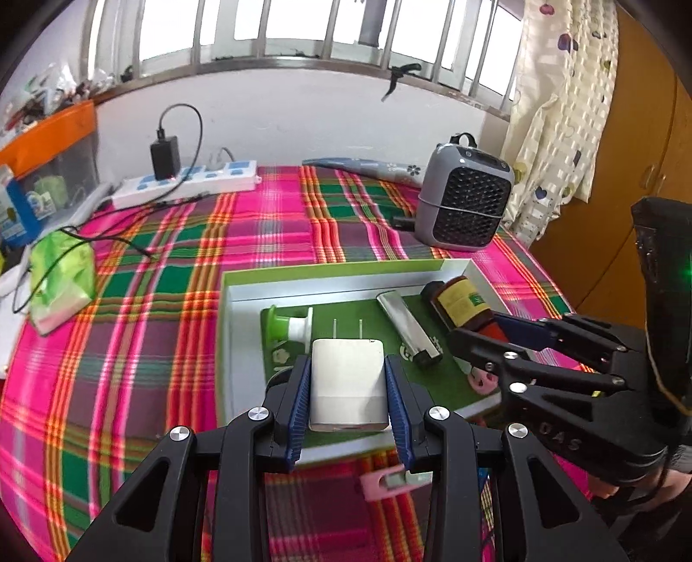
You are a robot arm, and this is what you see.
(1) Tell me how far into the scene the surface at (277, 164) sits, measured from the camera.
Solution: around 0.539 m
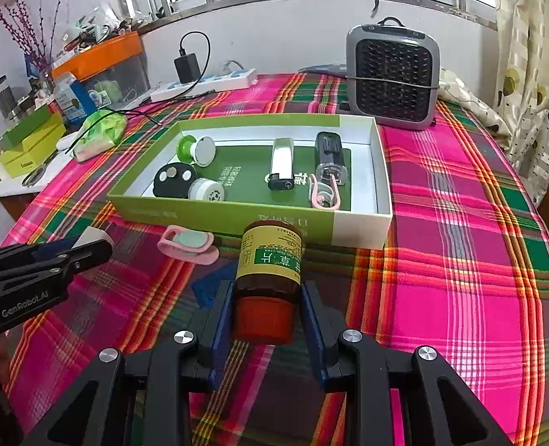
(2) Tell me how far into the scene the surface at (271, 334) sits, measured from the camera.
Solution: around 0.097 m
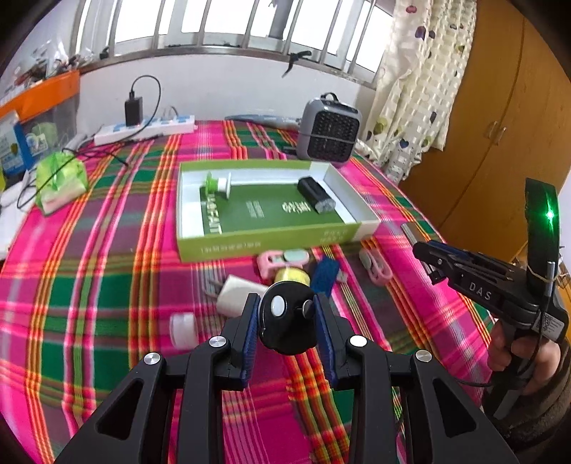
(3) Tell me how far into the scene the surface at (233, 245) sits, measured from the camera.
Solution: around 0.202 m
